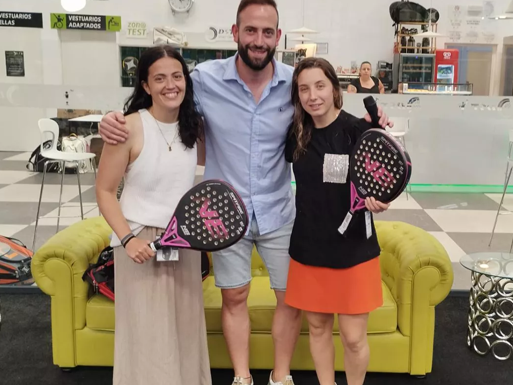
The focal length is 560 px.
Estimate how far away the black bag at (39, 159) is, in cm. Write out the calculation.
Opposite edges: (26, 167), (60, 167)
True size ≈ 23.4 cm
Size in the image = 60 - 26 = 34 px
Distance = focal length · true size / size in the image = 560 · 23.4 / 34 = 385.4 cm
